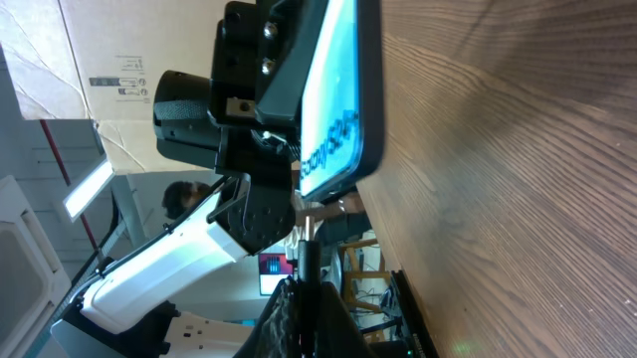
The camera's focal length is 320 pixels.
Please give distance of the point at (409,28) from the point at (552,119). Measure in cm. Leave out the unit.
30.3
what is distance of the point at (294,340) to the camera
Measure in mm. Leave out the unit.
61
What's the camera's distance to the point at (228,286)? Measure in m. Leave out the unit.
3.409
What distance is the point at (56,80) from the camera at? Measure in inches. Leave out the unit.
27.5
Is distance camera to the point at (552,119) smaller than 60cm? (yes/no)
Yes.
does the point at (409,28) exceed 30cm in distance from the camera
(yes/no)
Yes.
